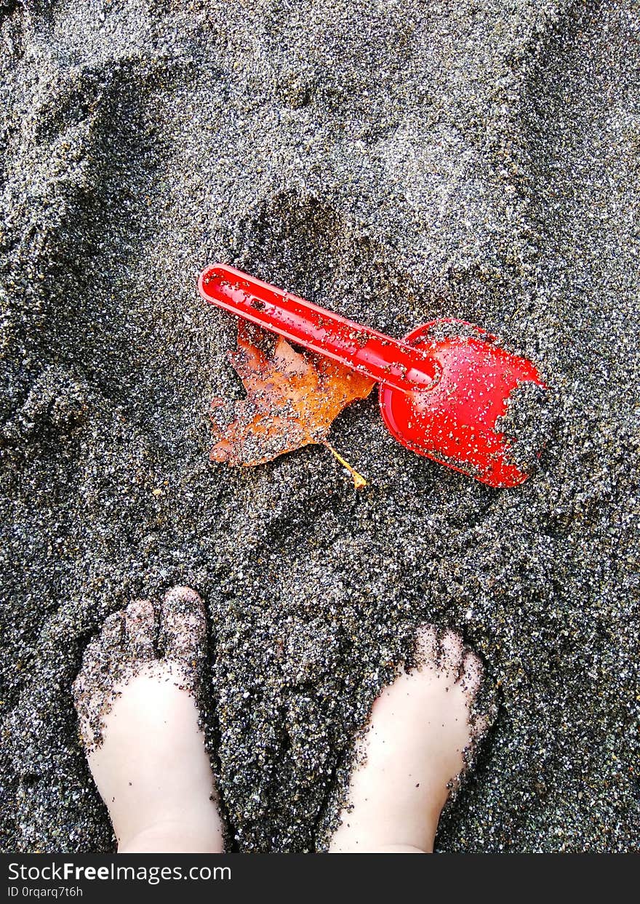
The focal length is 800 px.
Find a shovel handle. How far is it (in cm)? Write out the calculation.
Position in the image: (319, 329)
Edges: (200, 275), (436, 382)
Size in pixels = √((436 - 200)² + (382 - 275)²) = 259 px
Real size ≈ 12.9 cm
Depth = focal length · real size / size in pixels = 800 · 12.9 / 259 = 39.8 cm
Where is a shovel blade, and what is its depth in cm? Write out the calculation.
Position in the image: (461, 403)
Edges: (449, 320), (477, 479)
Size in pixels = √((477 - 449)² + (479 - 320)²) = 161 px
Real size ≈ 7.9 cm
Depth = focal length · real size / size in pixels = 800 · 7.9 / 161 = 39.3 cm
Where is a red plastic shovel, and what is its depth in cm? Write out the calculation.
Position in the image: (409, 372)
Edges: (206, 270), (526, 476)
Size in pixels = √((526 - 206)² + (476 - 270)²) = 381 px
Real size ≈ 18.8 cm
Depth = focal length · real size / size in pixels = 800 · 18.8 / 381 = 39.5 cm
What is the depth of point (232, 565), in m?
0.391
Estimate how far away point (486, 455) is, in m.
0.385
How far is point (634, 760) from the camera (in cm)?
37.1
